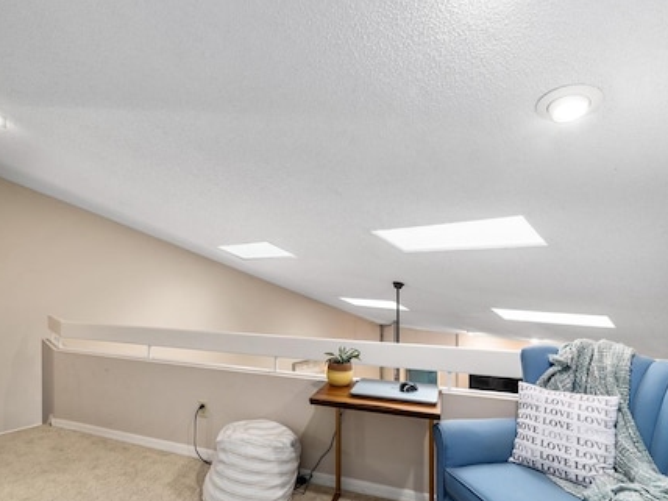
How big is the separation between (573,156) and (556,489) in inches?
53.4

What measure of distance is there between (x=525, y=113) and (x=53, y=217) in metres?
4.69

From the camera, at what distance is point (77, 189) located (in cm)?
394

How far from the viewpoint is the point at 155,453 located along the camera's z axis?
2.92 metres

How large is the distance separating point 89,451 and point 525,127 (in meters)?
3.39

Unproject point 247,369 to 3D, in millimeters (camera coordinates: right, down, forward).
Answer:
(-582, 791, 2786)

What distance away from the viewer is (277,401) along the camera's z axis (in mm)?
2661

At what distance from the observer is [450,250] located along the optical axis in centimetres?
348

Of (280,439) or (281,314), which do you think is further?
(281,314)

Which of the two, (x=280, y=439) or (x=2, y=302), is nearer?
(x=280, y=439)

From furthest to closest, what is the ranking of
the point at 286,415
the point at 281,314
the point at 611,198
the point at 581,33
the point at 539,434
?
the point at 281,314 > the point at 286,415 > the point at 611,198 > the point at 539,434 > the point at 581,33

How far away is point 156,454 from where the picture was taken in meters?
2.90

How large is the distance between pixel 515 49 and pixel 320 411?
2.08m

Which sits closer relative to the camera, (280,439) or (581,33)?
(581,33)

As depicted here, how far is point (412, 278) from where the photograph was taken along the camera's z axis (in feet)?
14.9

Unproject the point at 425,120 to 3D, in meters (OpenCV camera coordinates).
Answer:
(0.38, -0.55, 1.91)

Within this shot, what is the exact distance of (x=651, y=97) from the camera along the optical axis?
1.56 meters

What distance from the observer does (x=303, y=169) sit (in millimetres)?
2553

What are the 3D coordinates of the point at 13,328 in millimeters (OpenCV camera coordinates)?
(-3277, 798, 4128)

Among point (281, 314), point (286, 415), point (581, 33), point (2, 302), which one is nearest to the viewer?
point (581, 33)

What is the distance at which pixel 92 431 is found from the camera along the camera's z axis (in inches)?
129

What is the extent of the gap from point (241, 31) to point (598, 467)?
2108 mm

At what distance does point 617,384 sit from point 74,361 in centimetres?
373
